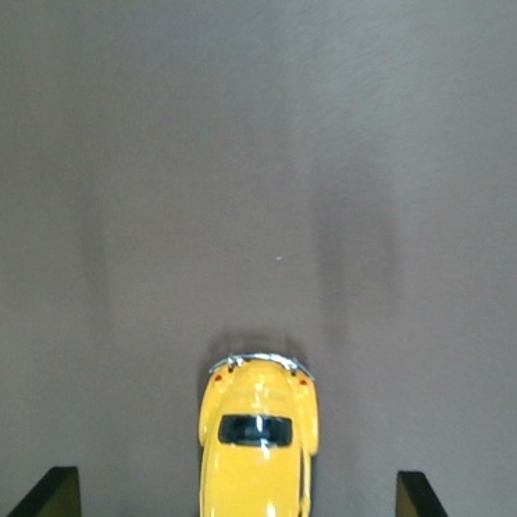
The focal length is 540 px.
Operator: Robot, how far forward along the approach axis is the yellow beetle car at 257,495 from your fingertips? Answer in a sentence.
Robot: The along-axis distance from the fingertips to the yellow beetle car at 257,495 works out to 1.8 centimetres.
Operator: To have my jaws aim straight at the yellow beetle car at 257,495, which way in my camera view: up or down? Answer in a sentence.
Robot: To point straight at the yellow beetle car at 257,495, the robot's hand shifts in its camera picture down.
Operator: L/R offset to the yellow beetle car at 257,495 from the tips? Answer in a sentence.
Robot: With respect to the gripper tips, the lateral displacement of the yellow beetle car at 257,495 is 0.4 centimetres to the right.
